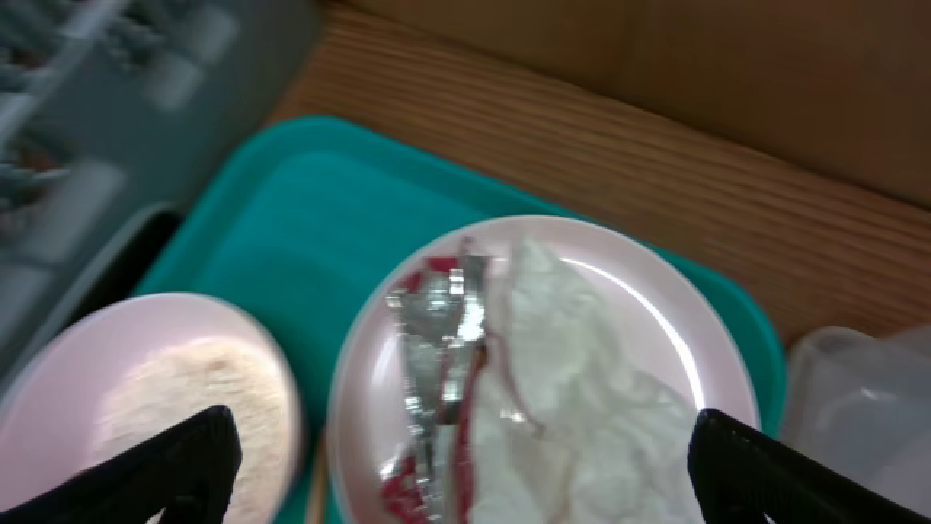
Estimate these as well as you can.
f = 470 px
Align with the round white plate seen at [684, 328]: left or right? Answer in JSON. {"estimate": "right"}
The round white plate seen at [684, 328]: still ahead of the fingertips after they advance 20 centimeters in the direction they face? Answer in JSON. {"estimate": false}
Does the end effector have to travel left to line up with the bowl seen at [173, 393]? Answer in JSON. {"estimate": true}
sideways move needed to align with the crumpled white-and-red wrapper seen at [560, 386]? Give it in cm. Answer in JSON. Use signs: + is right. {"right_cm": 4.7}
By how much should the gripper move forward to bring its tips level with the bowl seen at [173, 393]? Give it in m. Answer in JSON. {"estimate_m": 0.095}
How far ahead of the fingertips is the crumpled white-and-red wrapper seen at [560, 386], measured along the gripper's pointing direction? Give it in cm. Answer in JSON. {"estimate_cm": 11.1}
